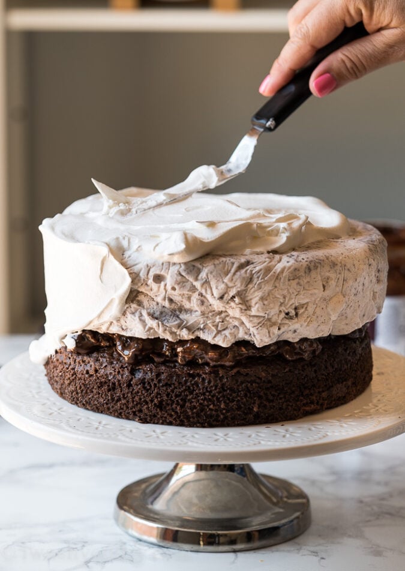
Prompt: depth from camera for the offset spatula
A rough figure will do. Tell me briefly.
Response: Roughly 90 centimetres from the viewpoint.

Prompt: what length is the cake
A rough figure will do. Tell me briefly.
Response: Approximately 21 centimetres.

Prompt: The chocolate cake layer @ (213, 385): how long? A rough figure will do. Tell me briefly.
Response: close to 20 centimetres

